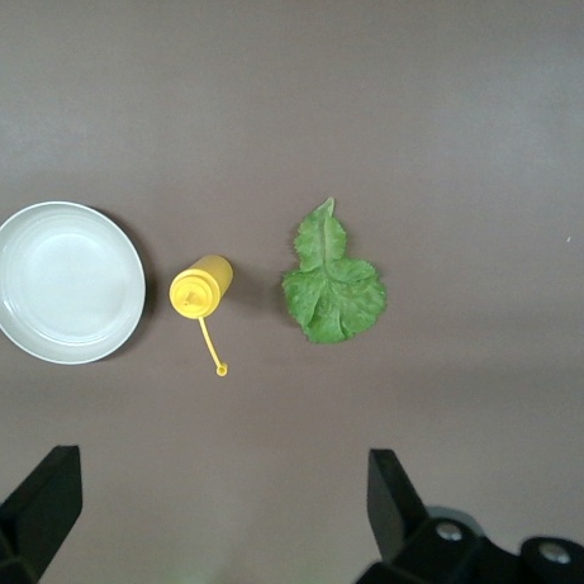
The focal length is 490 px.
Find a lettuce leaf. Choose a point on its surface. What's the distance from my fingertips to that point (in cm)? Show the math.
Where the fingertips would meet: pixel (229, 460), depth ≈ 16.4 cm
Lettuce leaf: pixel (331, 280), depth ≈ 57.3 cm
Ahead = object depth − fingertip depth = 57.3 − 16.4 = 40.9 cm
Right of the fingertips ≈ 9.2 cm
Down from the fingertips ≈ -6.1 cm
Distance = √(ahead² + right² + down²) = √(40.9² + 9.2² + (-6.1)²) = 42.4 cm
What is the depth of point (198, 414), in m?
0.630
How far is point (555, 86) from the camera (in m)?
0.542
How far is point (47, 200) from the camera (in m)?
0.593
